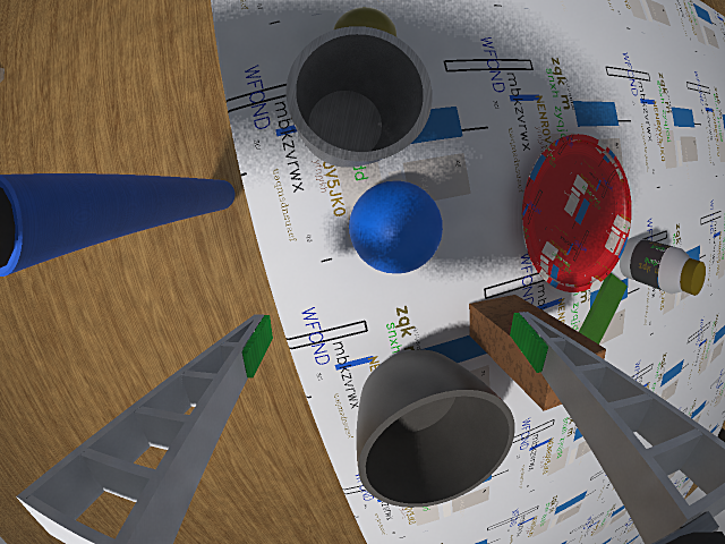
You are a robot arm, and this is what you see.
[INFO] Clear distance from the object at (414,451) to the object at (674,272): 18.6 cm
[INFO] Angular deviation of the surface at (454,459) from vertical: 7 degrees
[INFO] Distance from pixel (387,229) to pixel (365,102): 9.6 cm
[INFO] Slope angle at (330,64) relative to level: 89 degrees
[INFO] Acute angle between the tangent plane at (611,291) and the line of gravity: 89 degrees
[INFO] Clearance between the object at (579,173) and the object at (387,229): 7.6 cm
